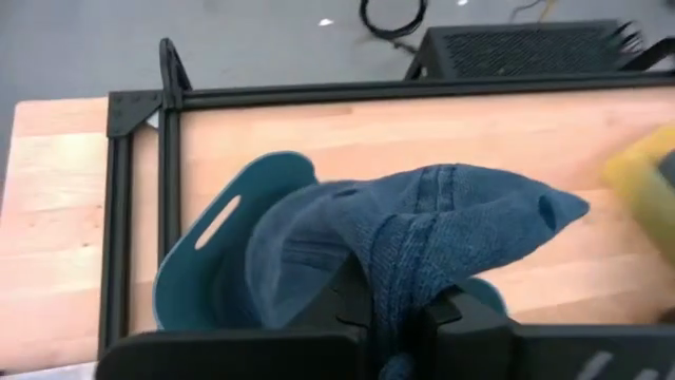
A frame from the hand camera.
Looking at the hat seen at (x=423, y=238) and point (x=600, y=155), what sits nearer the lens is the hat seen at (x=423, y=238).
The distance of the hat seen at (x=423, y=238) from point (x=450, y=87) is about 46.6 centimeters.
The real-world distance between point (x=387, y=93) and point (x=367, y=29) is approximately 125.6 centimeters.
The depth at point (x=26, y=317) is 34.5 centimeters.
Looking at point (x=384, y=302) and point (x=387, y=93), what sits nearer the lens is point (x=384, y=302).
Comparing point (x=367, y=29) and point (x=602, y=99), the more distant object is point (x=367, y=29).
